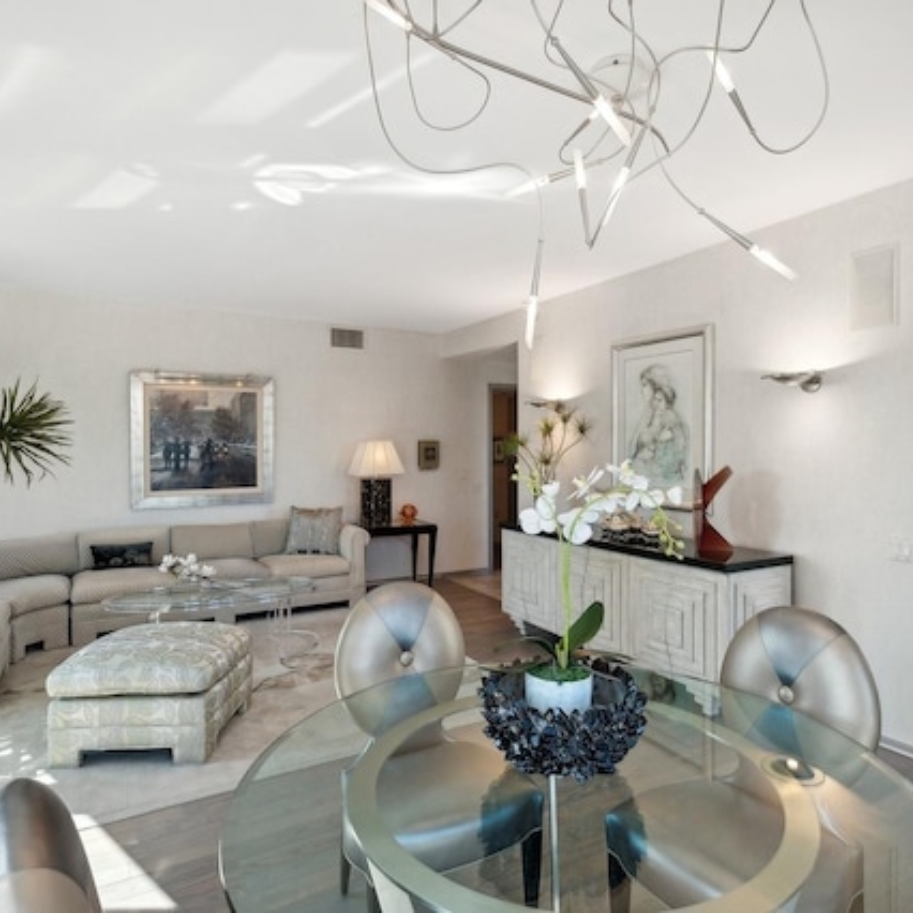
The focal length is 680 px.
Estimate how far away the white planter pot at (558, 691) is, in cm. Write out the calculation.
Edges: (524, 692), (592, 693)
Physical size ≈ 16.7 cm
Apparent size = √((592 - 524)² + (693 - 692)²) = 68 px
Depth = focal length × physical size / apparent size = 680 × 16.7 / 68 = 167.0 cm
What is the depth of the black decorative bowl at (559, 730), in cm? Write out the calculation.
Edges: (484, 726), (647, 723)
Physical size ≈ 37.6 cm
Apparent size = √((647 - 484)² + (726 - 723)²) = 163 px
Depth = focal length × physical size / apparent size = 680 × 37.6 / 163 = 156.9 cm
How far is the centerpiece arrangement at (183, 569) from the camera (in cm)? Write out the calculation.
Edges: (158, 568), (214, 568)
Physical size ≈ 39.1 cm
Apparent size = 214 - 158 = 56 px
Depth = focal length × physical size / apparent size = 680 × 39.1 / 56 = 474.8 cm
